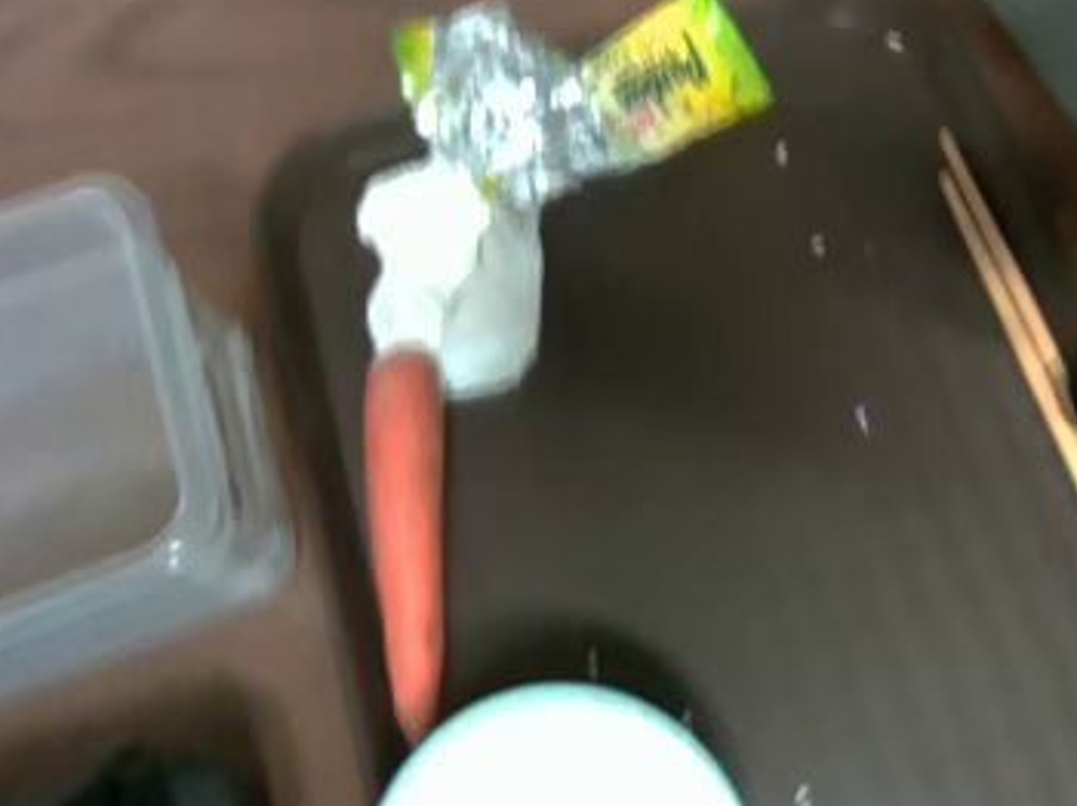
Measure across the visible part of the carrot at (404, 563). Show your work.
True span ≈ 13.4 cm
Edge pixels: (404, 352), (404, 730)
Span in the image = 730 - 352 = 378 px
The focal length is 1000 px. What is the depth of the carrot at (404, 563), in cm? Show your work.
Distance from the camera = focal length · true span / span in the image = 1000 · 13.4 / 378 = 35.4 cm
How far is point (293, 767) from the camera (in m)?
0.353
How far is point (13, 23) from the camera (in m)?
0.455
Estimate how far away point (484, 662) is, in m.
0.357
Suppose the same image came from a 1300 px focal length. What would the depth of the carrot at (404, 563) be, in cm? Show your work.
Distance from the camera = focal length · true span / span in the image = 1300 · 13.4 / 378 = 46.1 cm
